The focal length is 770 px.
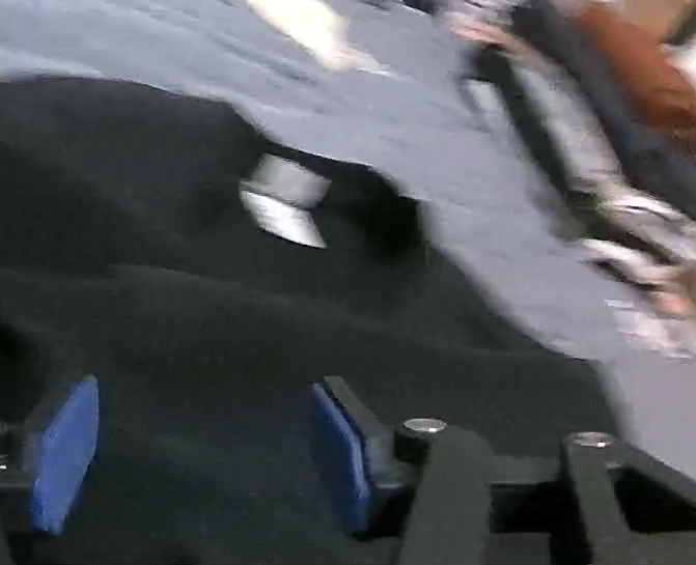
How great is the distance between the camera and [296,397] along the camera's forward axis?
30.7 centimetres

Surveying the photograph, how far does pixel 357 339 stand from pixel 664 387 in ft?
1.814

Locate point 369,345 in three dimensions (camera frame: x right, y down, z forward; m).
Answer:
(0.010, 0.029, 0.353)

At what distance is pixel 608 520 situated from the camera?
8.5 centimetres

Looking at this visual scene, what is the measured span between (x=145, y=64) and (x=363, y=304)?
7.83 inches

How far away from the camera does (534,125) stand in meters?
0.961

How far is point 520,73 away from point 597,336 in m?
0.438

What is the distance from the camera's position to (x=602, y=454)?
0.331 ft

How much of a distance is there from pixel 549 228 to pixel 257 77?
0.422m

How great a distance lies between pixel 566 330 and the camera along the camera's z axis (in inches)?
26.16

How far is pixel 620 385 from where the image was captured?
2.194 ft

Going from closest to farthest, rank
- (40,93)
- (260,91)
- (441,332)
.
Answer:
(40,93) < (441,332) < (260,91)

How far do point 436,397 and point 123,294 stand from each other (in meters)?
0.189

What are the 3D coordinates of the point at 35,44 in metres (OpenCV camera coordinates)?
(-0.167, -0.129, 0.382)

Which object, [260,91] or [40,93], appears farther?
[260,91]

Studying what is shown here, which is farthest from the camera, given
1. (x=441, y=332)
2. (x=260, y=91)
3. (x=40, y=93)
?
(x=260, y=91)

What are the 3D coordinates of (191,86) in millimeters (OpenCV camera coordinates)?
(-100, -127, 484)

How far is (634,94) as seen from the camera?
2.863 feet

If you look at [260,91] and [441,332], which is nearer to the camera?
[441,332]

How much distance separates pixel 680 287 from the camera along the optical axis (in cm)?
181.2

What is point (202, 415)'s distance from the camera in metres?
0.266

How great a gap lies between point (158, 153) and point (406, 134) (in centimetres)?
44.1
